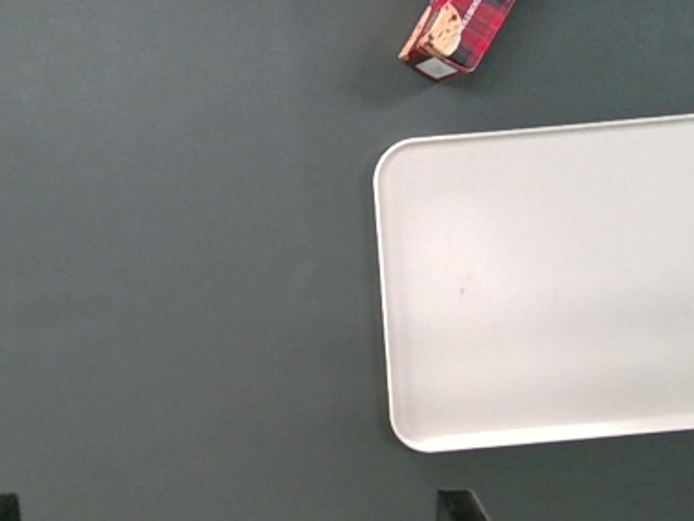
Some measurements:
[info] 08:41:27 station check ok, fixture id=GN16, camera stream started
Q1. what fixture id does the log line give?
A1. the fixture id in the log is GN16.

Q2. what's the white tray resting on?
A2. a dark grey surface

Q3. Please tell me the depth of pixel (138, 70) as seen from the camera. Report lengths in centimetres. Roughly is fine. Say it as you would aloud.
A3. fifty-five centimetres

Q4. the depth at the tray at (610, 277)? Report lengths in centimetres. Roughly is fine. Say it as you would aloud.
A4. sixty-one centimetres

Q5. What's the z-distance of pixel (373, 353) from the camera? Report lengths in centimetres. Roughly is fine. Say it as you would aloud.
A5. sixty centimetres

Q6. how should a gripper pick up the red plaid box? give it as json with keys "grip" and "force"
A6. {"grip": "pinch across the narrow sides", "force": "gentle, so the cardboard doesn't crush"}

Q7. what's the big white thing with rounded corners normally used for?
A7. carrying or serving items

